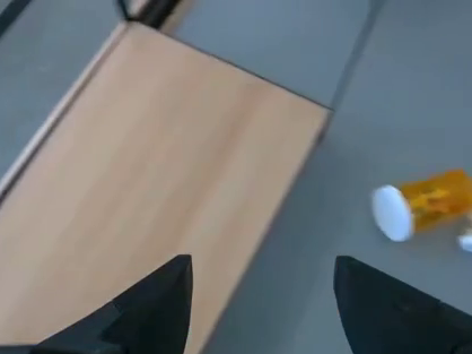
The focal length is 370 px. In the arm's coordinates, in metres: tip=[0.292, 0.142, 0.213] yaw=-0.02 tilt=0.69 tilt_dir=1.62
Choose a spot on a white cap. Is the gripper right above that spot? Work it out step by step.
White cap: at (392, 216)
Going straight down, the gripper lands at: (258, 311)
Error right in the image ≈ 0.108 m
Error up in the image ≈ 0.069 m
Image right, in the arm's axes = (cos(yaw), sin(yaw)) = (cos(-0.02), sin(-0.02)) = (1.000, -0.020)
Image up, in the arm's axes = (-sin(yaw), cos(yaw)) = (0.020, 1.000)
Move = error right * image right + error up * image up = 0.108 * (1.000, -0.020) + 0.069 * (0.020, 1.000) = (0.109, 0.067) m
Target = tip + move = (0.292, 0.142) + (0.109, 0.067) = (0.401, 0.209) m
Length of the move = sqrt(0.109^2 + 0.067^2) = 0.128 m
Lined up (within 0.02 m)? 0.128 >= 0.02, so no
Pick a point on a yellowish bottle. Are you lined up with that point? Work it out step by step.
Yellowish bottle: at (414, 205)
Going straight down, the gripper lands at: (258, 311)
Error right in the image ≈ 0.123 m
Error up in the image ≈ 0.075 m
Image right, in the arm's axes = (cos(yaw), sin(yaw)) = (cos(-0.02), sin(-0.02)) = (1.000, -0.020)
Image up, in the arm's axes = (-sin(yaw), cos(yaw)) = (0.020, 1.000)
Move = error right * image right + error up * image up = 0.123 * (1.000, -0.020) + 0.075 * (0.020, 1.000) = (0.124, 0.073) m
Target = tip + move = (0.292, 0.142) + (0.124, 0.073) = (0.416, 0.215) m
Length of the move = sqrt(0.124^2 + 0.073^2) = 0.144 m
Lined up (within 0.02 m)? 0.144 >= 0.02, so no
